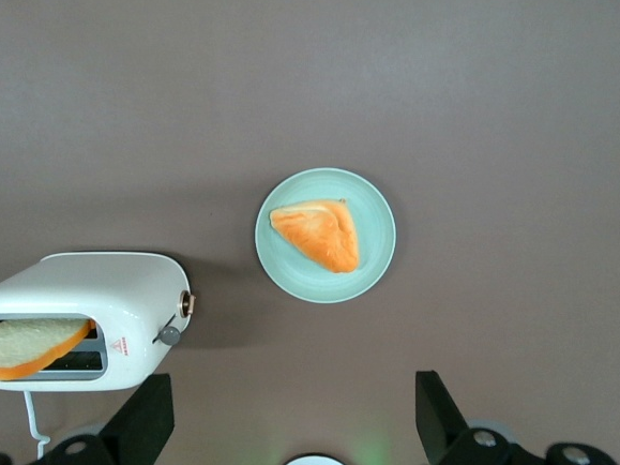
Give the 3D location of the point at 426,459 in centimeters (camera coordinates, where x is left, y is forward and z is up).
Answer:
(-20.4, 71.5, -39.6)

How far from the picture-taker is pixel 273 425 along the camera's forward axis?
27.73 inches

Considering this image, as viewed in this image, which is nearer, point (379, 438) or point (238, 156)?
point (238, 156)

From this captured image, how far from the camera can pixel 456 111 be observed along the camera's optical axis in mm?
562

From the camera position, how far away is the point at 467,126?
56.7 centimetres

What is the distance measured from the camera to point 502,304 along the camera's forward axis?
63.5cm

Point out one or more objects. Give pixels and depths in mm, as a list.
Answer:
- plate (378,264): 609 mm
- toaster (85,302): 478 mm

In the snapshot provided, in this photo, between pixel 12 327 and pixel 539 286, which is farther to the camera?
pixel 539 286

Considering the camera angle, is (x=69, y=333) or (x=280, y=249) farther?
(x=280, y=249)

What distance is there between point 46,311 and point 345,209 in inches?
15.14

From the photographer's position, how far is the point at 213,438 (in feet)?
2.346

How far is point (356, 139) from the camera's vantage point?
57.7cm

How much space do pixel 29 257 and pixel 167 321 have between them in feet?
0.889

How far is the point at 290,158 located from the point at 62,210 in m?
0.347

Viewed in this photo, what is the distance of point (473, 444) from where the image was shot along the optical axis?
0.092 m

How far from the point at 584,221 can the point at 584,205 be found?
25 mm

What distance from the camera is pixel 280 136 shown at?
0.579m

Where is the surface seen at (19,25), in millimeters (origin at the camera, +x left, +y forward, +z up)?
(385, 552, 275)
